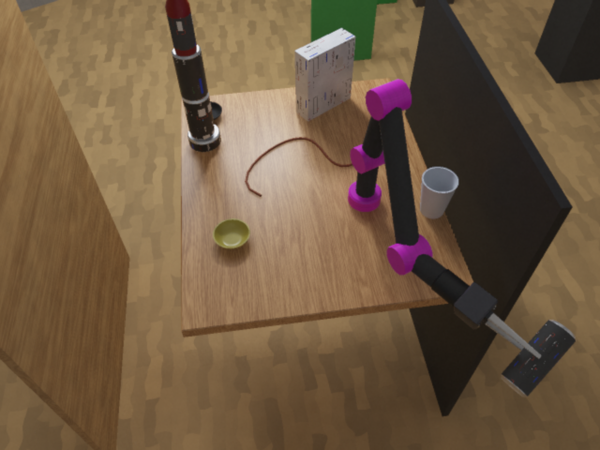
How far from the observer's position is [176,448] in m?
1.640

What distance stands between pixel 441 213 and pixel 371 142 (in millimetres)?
264

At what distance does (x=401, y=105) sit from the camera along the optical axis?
0.999m

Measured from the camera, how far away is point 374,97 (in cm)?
99.2

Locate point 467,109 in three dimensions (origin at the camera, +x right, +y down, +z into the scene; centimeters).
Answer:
(38.6, -26.7, 123.9)

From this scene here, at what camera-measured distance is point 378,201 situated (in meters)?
1.245

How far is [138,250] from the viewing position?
6.933 feet

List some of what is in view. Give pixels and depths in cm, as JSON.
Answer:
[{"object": "box", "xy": [323, 73], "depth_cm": 138.3}, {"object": "can", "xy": [533, 367], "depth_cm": 89.5}, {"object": "cup", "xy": [434, 199], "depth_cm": 118.3}]

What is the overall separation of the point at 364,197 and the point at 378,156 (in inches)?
5.26

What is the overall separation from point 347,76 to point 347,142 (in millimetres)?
193

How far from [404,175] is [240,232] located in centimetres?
41.2

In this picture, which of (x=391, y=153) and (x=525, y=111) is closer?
(x=391, y=153)

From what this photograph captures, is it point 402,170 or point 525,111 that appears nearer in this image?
point 402,170

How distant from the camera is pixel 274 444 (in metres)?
1.645

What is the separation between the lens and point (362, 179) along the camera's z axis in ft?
3.936

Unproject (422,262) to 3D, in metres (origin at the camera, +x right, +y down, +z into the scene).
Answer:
(0.227, 0.070, 0.994)

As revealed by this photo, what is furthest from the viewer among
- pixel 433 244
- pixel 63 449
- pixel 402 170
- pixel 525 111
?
pixel 525 111

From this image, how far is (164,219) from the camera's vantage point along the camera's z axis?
2.212 metres
